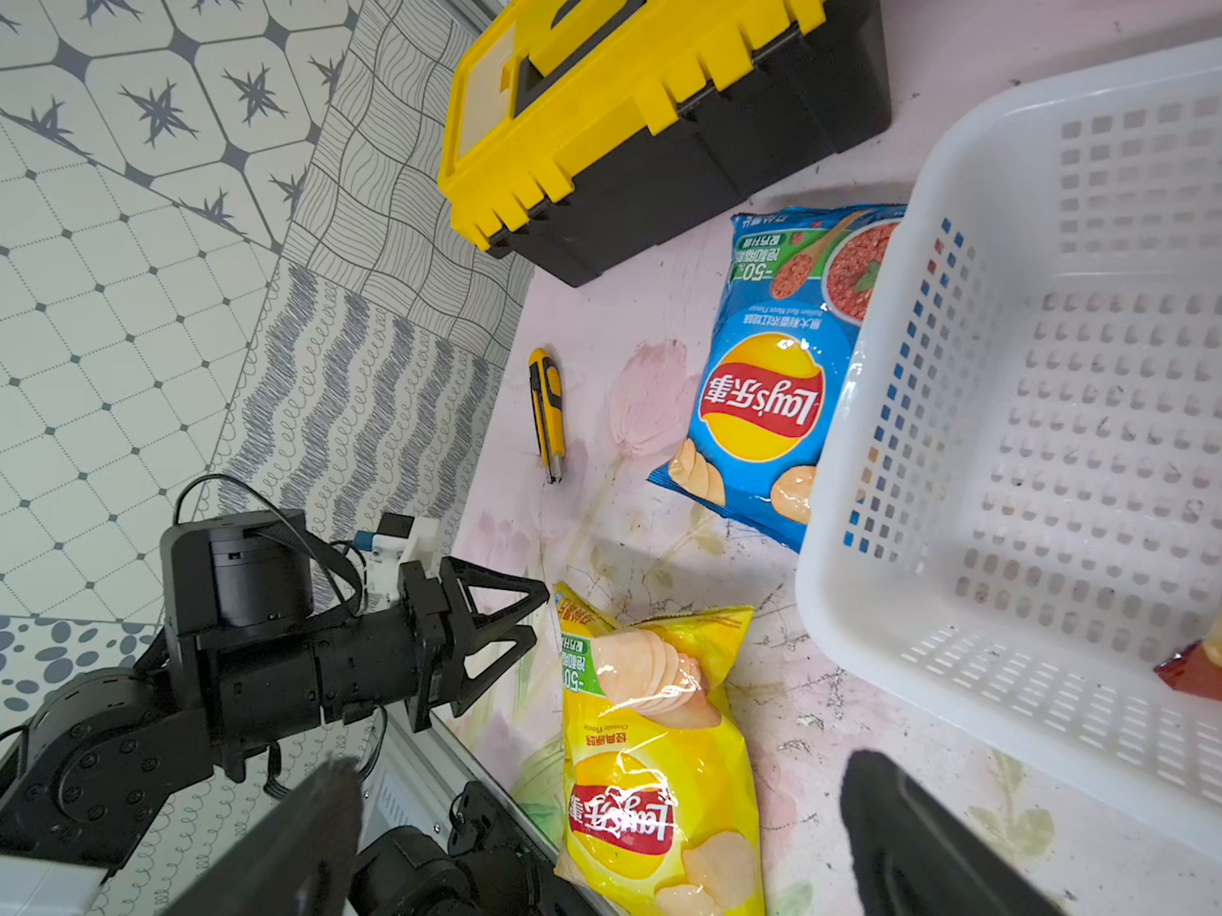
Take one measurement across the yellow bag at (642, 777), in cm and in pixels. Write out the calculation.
Actual span ≈ 12.2 cm
Edge pixels: (565, 778), (752, 777)
Span in the image = √((752 − 565)² + (778 − 777)²) = 187 px
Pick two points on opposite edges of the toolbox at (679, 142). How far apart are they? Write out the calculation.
Actual span ≈ 34.9 cm
Edge pixels: (443, 142), (859, 142)
Span in the image = 859 − 443 = 416 px
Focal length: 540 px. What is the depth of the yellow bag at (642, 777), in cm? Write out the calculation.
Depth = focal length × actual span ÷ span in the image = 540 × 12.2 ÷ 187 = 35.2 cm
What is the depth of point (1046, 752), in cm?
20.0
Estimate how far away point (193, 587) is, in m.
0.283
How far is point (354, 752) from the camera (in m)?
0.689
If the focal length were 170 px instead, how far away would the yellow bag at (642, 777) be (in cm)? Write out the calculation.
Depth = focal length × actual span ÷ span in the image = 170 × 12.2 ÷ 187 = 11.1 cm
